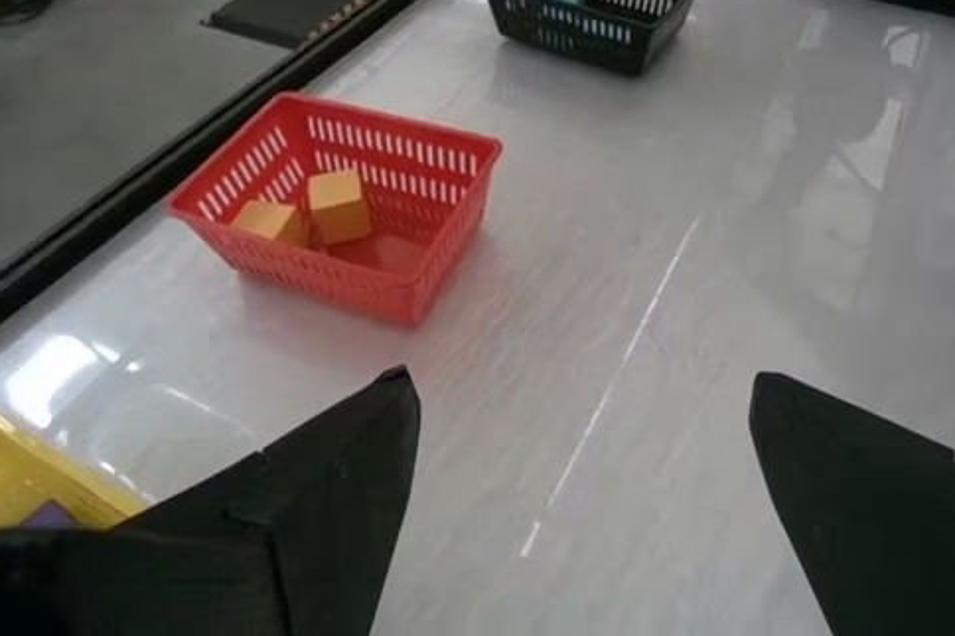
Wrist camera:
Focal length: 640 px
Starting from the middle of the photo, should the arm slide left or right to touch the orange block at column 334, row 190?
Left.

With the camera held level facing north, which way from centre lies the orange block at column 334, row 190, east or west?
West.

